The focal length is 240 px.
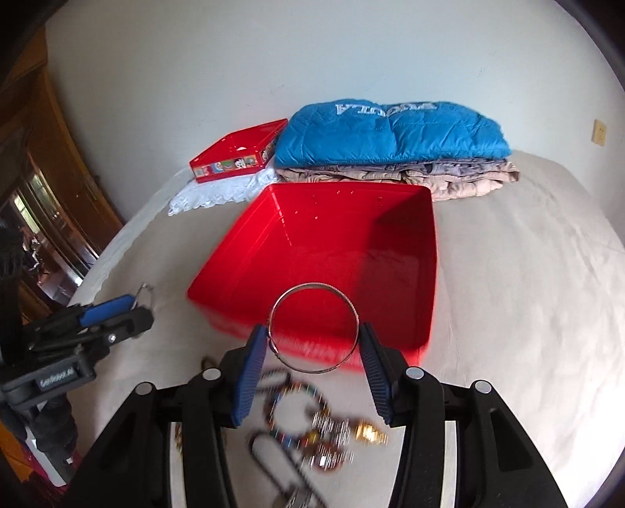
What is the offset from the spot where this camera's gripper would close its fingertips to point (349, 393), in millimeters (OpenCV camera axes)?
(34, 84, 74)

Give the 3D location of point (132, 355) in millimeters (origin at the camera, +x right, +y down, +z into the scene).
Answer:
(-280, 139, 277)

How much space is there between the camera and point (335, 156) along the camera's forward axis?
40.6cm

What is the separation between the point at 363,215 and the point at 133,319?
327 mm

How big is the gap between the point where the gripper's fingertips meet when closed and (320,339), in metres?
0.056

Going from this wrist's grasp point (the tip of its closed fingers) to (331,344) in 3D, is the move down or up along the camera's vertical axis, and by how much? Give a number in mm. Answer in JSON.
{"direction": "down", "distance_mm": 25}

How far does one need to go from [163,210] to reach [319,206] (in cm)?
51.0

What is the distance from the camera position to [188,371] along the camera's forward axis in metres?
0.249

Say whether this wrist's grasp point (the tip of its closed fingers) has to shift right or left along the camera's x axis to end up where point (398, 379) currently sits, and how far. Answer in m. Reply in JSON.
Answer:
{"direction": "right", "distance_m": 0.030}

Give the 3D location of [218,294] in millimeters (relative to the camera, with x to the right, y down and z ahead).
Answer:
(-122, 37, 296)

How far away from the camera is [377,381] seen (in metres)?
0.085

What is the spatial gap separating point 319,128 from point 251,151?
0.567 feet

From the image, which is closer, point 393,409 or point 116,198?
point 393,409

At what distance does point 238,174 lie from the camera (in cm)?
54.8

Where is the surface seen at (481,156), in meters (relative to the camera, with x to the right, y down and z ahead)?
(0.303, -0.196, 0.317)

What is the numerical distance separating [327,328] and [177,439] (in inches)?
8.90

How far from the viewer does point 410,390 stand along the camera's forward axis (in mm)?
69

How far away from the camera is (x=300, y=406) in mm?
203

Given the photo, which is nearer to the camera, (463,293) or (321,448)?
(321,448)

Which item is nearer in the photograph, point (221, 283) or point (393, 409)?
point (393, 409)

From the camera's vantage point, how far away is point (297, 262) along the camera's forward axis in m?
0.333

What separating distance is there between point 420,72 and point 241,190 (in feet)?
1.847

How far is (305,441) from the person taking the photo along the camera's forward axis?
0.584 ft

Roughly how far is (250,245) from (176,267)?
0.166 metres

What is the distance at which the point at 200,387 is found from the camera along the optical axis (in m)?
0.067

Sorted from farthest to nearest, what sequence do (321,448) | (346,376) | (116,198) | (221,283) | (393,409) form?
(116,198)
(221,283)
(346,376)
(321,448)
(393,409)

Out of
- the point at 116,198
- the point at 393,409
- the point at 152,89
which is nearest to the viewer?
the point at 393,409
